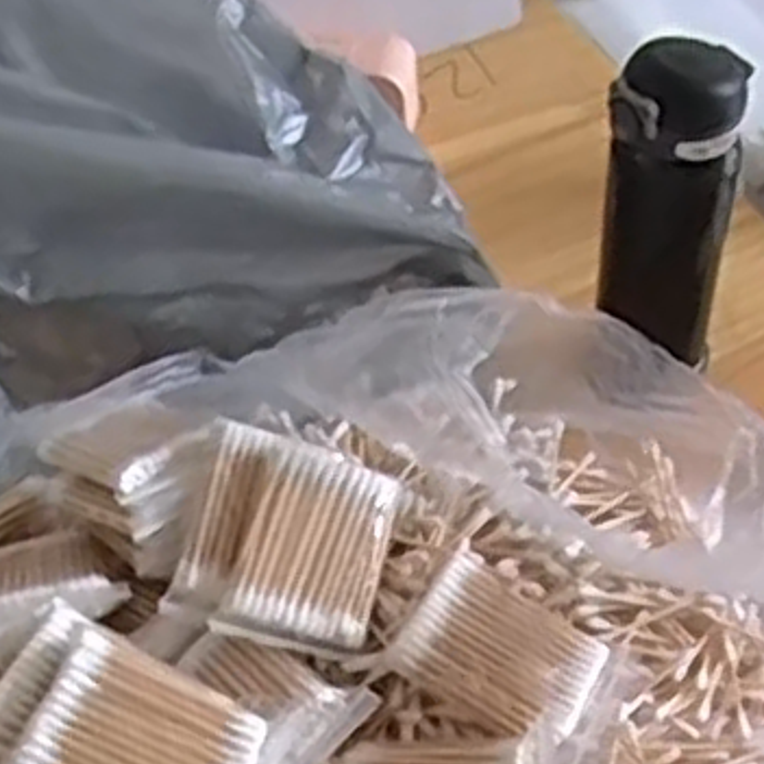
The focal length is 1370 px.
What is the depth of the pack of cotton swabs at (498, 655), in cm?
52.6
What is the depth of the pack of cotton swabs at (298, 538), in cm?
53.3
